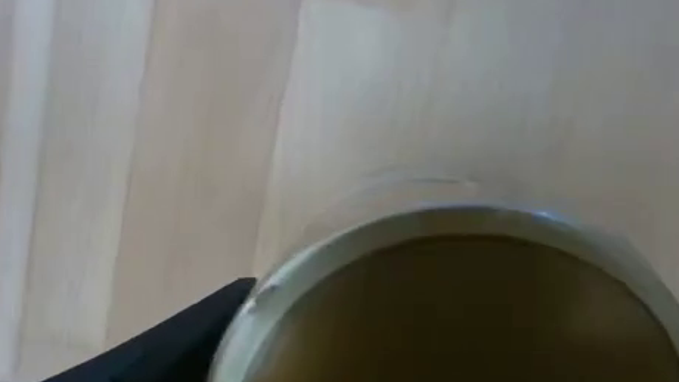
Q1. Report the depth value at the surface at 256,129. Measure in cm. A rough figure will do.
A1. Somewhere near 16 centimeters.

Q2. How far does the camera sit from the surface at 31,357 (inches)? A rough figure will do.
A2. The surface at 31,357 sits about 7 inches away.

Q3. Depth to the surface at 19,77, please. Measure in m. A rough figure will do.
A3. Depth: 0.17 meters.

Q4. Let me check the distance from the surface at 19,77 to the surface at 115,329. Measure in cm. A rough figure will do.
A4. The distance is about 9 centimeters.

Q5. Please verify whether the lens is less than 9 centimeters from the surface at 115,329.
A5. No

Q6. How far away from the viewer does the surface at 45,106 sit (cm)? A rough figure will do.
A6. 17 centimeters or so.

